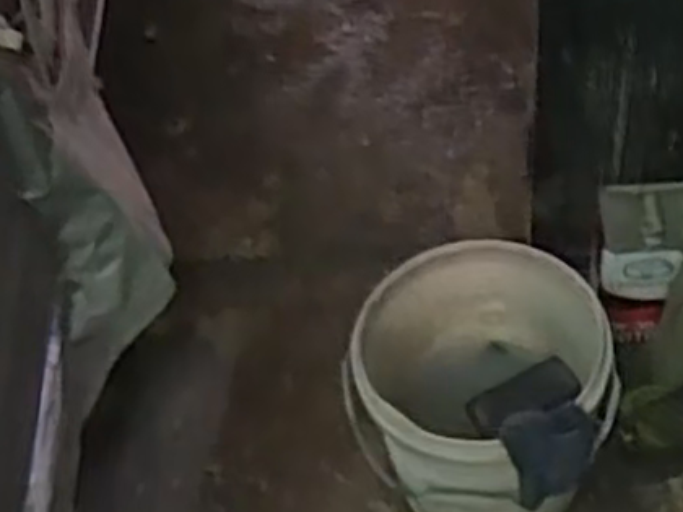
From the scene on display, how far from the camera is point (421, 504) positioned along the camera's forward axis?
1359mm

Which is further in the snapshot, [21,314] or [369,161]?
[369,161]

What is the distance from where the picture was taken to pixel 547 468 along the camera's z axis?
121.5 cm

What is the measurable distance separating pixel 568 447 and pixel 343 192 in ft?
2.31

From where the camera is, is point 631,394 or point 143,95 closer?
point 631,394

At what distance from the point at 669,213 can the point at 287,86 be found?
0.69m

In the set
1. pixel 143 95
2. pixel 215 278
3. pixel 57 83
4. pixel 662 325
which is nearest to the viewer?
pixel 57 83

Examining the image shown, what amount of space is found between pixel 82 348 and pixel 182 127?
50.2 cm

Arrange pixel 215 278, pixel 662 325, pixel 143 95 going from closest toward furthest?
pixel 662 325, pixel 215 278, pixel 143 95

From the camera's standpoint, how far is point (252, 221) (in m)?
1.79

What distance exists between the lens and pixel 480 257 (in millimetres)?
1354

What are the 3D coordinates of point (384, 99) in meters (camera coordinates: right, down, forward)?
(0.069, -0.250, 1.843)

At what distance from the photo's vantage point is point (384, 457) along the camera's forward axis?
1387 mm

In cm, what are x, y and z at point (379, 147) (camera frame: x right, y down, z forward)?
(6.0, -17.2, 180.8)

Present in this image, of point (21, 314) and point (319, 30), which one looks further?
point (319, 30)

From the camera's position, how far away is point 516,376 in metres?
1.48

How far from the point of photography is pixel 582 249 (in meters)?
1.56

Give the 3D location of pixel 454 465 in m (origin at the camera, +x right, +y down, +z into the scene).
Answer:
(0.123, 0.229, 1.244)

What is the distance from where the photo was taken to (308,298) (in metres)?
1.68

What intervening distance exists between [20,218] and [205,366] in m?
0.36

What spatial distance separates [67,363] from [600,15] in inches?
29.58

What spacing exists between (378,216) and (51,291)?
0.53 metres

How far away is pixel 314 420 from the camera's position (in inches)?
62.47
